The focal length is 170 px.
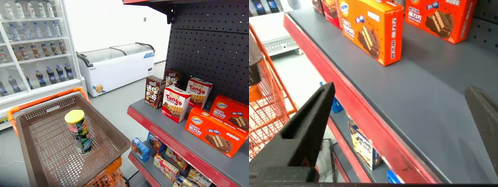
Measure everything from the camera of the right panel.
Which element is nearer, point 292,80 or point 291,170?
point 291,170

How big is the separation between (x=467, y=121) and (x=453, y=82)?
8.6cm

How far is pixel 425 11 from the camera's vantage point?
0.43 metres

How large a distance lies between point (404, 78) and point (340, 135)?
46.4 cm

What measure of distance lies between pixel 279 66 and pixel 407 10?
64.64 inches

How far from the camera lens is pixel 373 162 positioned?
54.6 centimetres

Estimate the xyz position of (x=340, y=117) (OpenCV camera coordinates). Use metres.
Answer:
(-0.139, 0.105, 0.753)

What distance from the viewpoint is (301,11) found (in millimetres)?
579

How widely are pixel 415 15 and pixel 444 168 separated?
0.41 metres

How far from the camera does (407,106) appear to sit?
26.8cm

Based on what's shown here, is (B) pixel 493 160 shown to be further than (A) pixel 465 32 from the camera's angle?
No

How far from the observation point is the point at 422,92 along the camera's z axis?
285mm

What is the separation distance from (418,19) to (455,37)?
0.402ft

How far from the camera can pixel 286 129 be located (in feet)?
0.28

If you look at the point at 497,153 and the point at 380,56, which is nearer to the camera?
the point at 497,153

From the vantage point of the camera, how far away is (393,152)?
253mm

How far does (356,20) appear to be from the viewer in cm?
36.2

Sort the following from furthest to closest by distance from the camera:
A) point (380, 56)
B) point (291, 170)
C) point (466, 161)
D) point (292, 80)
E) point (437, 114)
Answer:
point (292, 80)
point (380, 56)
point (437, 114)
point (466, 161)
point (291, 170)

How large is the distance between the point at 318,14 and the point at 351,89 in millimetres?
371

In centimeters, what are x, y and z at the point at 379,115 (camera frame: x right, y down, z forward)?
(1.0, 3.6, 27.5)

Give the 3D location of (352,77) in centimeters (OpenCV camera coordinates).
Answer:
(-4.0, -3.0, 32.5)

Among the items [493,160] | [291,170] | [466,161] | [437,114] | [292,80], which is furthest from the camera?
[292,80]

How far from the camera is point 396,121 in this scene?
9.87 inches
